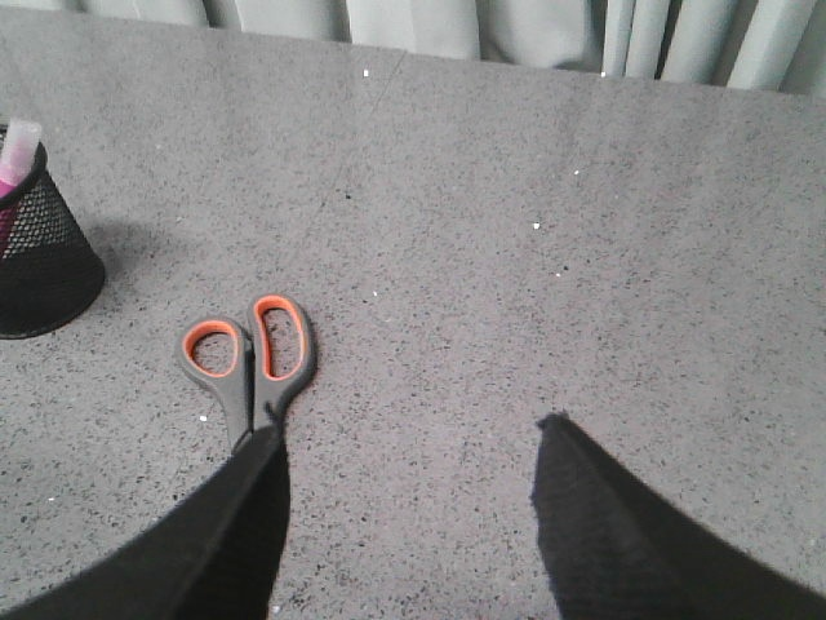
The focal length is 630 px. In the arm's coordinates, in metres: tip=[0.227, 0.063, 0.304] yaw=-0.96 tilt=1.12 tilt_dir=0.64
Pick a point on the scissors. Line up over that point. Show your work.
Scissors: at (253, 397)
Spot straight below the gripper: below the image
Error right in the image ≈ -0.103 m
Error up in the image ≈ 0.149 m
Image right, in the arm's axes = (cos(yaw), sin(yaw)) = (cos(-0.96), sin(-0.96)) = (0.574, -0.819)
Image up, in the arm's axes = (-sin(yaw), cos(yaw)) = (0.819, 0.574)
Move = error right × image right + error up × image up = -0.103 × (0.574, -0.819) + 0.149 × (0.819, 0.574) = (0.063, 0.170) m
Goal = tip + move = (0.227, 0.063) + (0.063, 0.170) = (0.290, 0.233) m
Length of the move = √(0.063² + 0.170²) = 0.181 m
Lined up already (within 0.02 m)? 0.181 ≥ 0.02, so no
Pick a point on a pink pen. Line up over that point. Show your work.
Pink pen: at (21, 141)
Spot straight below the gripper: below the image
Error right in the image ≈ -0.223 m
Error up in the image ≈ 0.260 m
Image right, in the arm's axes = (cos(yaw), sin(yaw)) = (cos(-0.96), sin(-0.96)) = (0.574, -0.819)
Image up, in the arm's axes = (-sin(yaw), cos(yaw)) = (0.819, 0.574)
Move = error right × image right + error up × image up = -0.223 × (0.574, -0.819) + 0.260 × (0.819, 0.574) = (0.085, 0.332) m
Goal = tip + move = (0.227, 0.063) + (0.085, 0.332) = (0.312, 0.395) m
Length of the move = √(0.085² + 0.332²) = 0.343 m
Lined up already (within 0.02 m)? 0.343 ≥ 0.02, so no
